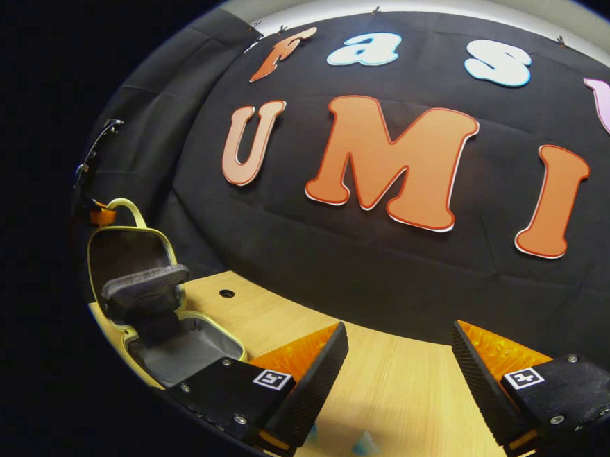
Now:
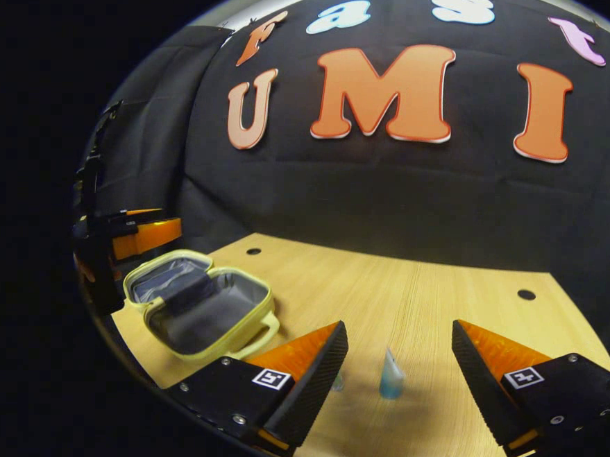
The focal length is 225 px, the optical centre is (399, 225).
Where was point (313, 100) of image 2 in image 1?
[314, 152]
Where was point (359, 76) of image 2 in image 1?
[370, 136]
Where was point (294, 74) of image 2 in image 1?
[302, 113]
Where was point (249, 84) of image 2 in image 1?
[254, 111]
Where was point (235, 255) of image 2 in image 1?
[207, 293]
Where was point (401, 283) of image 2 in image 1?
[373, 359]
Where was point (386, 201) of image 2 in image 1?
[371, 278]
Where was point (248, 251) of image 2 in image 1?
[221, 291]
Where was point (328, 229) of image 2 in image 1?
[306, 291]
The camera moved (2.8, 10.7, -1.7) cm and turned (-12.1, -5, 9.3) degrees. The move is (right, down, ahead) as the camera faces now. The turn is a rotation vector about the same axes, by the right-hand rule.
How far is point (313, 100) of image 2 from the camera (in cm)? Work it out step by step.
In image 1: (314, 152)
Lens distortion: too large to triangulate
Depth by eye ≈ 47.6 cm
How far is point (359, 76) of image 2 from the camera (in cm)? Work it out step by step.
In image 1: (370, 136)
Lens distortion: too large to triangulate
Depth by eye ≈ 43.3 cm
